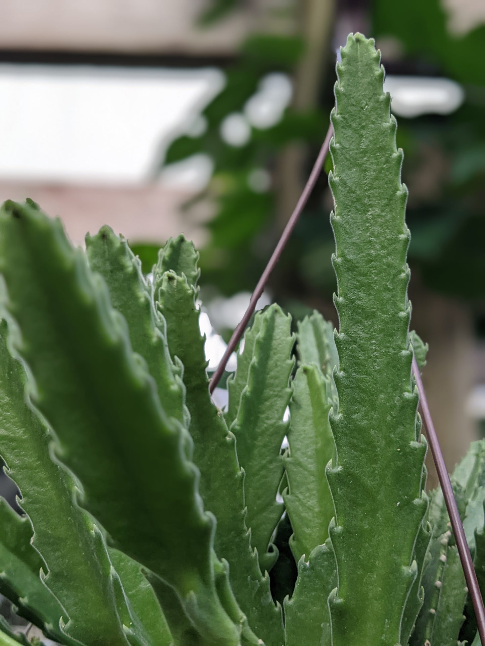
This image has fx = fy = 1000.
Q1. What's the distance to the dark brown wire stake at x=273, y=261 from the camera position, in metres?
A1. 0.378 m

